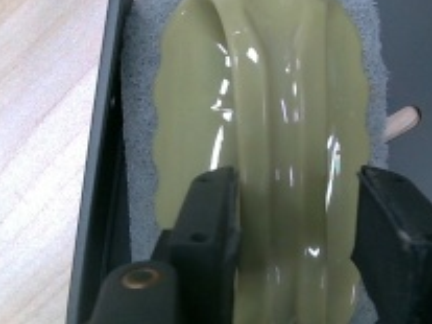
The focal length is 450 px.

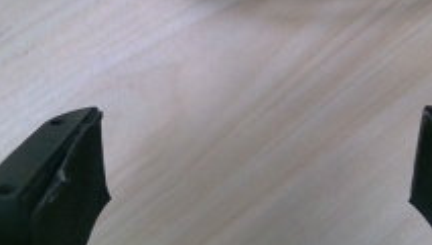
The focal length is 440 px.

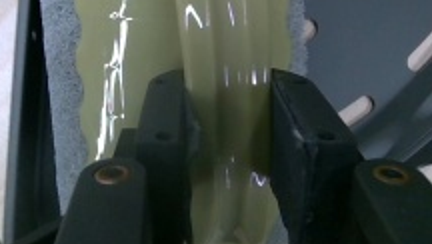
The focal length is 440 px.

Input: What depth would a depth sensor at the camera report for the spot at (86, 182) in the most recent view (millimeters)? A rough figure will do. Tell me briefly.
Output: Looks like 69 mm.
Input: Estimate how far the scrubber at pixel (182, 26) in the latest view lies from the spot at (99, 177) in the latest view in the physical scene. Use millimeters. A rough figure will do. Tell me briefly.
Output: Looks like 39 mm.
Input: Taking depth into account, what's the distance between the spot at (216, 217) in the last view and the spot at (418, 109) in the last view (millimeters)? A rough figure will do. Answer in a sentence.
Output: That's roughly 123 mm.
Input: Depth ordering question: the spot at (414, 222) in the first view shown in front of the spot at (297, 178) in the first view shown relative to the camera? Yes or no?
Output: Yes.
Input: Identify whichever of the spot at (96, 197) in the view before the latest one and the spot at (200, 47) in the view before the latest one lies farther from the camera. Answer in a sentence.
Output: It's the spot at (200, 47) in the view before the latest one.
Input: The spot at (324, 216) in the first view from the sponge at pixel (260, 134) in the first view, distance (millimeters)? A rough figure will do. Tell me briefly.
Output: Roughly 24 mm.
